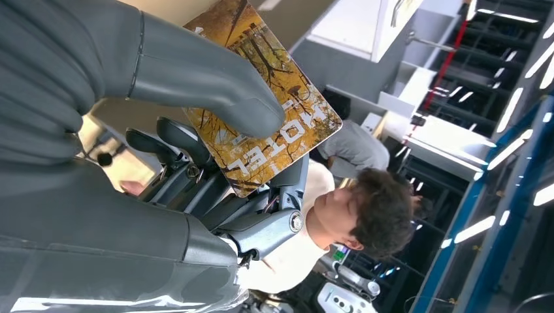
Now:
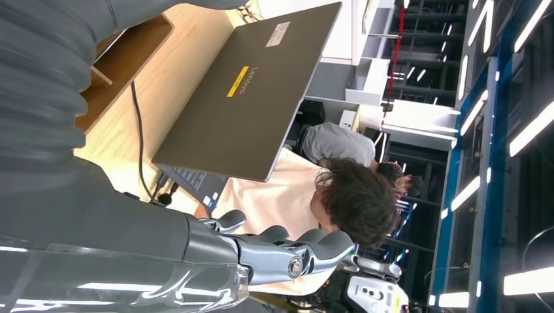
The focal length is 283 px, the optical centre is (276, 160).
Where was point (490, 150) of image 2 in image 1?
[515, 192]
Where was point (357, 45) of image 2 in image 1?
[381, 38]
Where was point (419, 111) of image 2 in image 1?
[452, 133]
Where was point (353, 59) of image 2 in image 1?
[374, 54]
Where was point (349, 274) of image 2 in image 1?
[326, 279]
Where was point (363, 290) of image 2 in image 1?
[334, 299]
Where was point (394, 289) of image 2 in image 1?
[367, 307]
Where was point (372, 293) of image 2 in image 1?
[342, 304]
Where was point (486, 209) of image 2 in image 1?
[490, 251]
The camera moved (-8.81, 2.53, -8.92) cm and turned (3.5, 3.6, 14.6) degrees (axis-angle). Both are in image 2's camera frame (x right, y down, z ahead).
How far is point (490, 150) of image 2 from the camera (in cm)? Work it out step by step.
Same point in image 1: (515, 192)
Lens distortion: small
Without the rotation = (515, 192) rotated by (-3.5, -3.6, -14.6) degrees = (489, 151)
Disparity in x = 489 - 490 = -1 px, too small to triangulate
Estimated depth ~ 423.6 cm
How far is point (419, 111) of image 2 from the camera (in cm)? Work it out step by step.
Same point in image 1: (452, 133)
Lens distortion: small
Without the rotation = (452, 133) rotated by (-3.5, -3.6, -14.6) degrees = (417, 111)
Disparity in x = 417 - 419 = -2 px, too small to triangulate
Estimated depth ~ 607.5 cm
